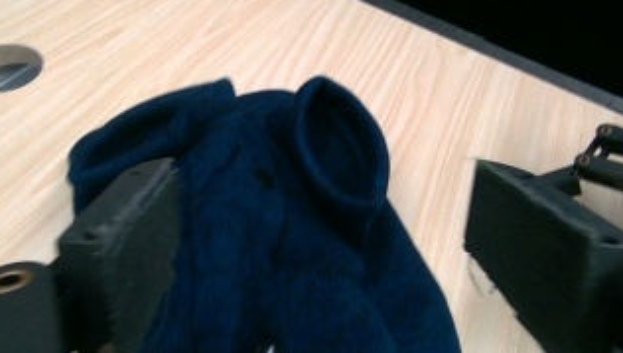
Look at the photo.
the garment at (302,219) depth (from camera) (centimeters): 20.4
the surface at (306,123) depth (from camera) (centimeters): 20.9
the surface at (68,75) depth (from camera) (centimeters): 28.5
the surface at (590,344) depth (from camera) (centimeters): 7.3
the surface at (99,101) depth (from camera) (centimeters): 27.8
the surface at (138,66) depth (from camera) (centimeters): 30.3
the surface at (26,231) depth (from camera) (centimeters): 21.8
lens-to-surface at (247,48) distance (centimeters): 33.7
